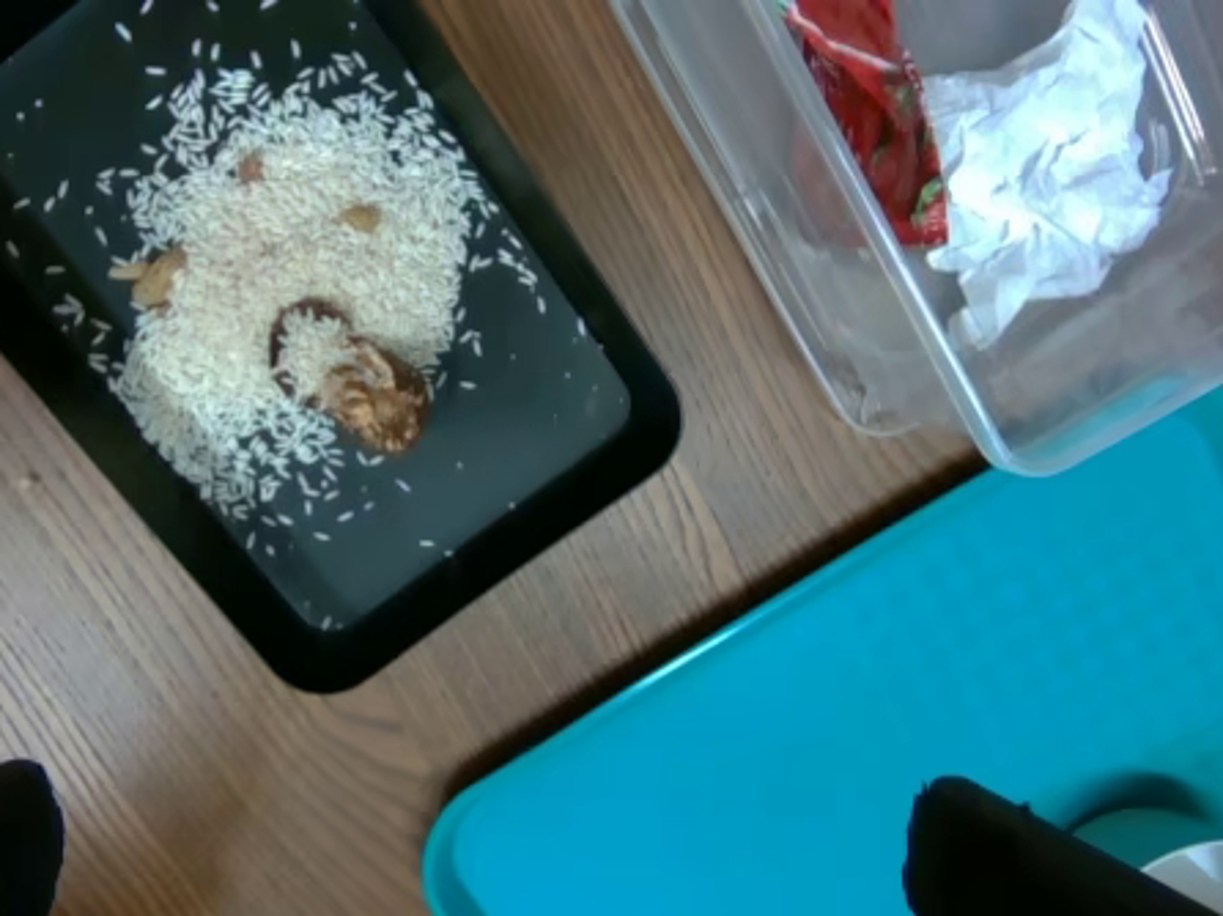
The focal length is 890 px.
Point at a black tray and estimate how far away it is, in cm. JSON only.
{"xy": [549, 440], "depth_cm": 36.6}
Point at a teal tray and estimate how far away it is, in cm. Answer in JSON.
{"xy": [1073, 645], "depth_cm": 40.6}
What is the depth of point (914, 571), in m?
0.391
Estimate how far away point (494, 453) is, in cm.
36.6
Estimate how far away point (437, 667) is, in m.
0.385
